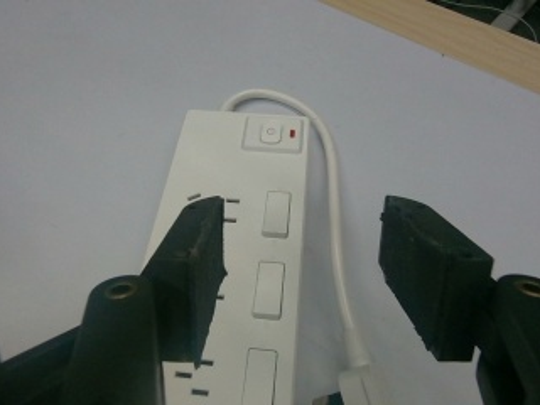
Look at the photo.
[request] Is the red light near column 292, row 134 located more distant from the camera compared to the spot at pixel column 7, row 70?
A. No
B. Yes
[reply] A.
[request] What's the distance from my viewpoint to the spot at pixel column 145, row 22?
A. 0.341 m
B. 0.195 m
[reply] A.
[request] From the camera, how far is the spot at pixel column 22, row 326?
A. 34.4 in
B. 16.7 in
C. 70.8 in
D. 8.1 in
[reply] D.
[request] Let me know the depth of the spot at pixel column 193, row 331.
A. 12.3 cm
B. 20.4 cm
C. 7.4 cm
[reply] C.
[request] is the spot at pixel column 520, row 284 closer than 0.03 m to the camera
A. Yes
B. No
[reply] B.
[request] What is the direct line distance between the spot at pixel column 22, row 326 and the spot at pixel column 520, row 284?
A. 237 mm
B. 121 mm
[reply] A.
